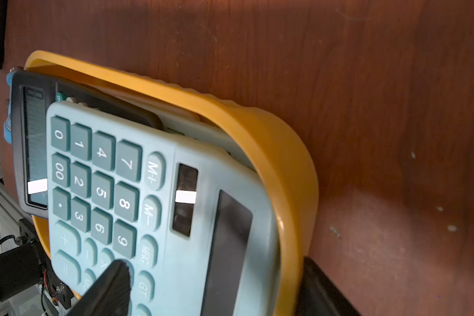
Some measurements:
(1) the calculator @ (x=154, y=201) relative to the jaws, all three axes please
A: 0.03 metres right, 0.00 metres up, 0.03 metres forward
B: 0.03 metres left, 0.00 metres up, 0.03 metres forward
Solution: B: 0.03 metres left, 0.00 metres up, 0.03 metres forward
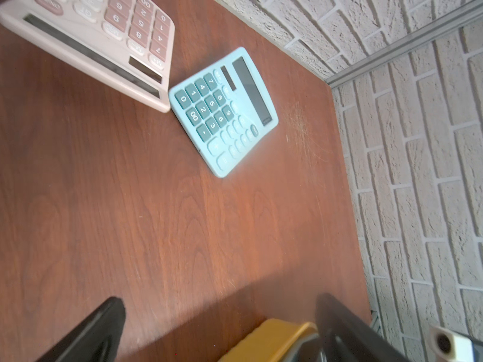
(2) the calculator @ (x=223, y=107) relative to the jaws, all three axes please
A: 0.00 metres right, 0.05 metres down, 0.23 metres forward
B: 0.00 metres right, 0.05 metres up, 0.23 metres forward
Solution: B: 0.00 metres right, 0.05 metres up, 0.23 metres forward
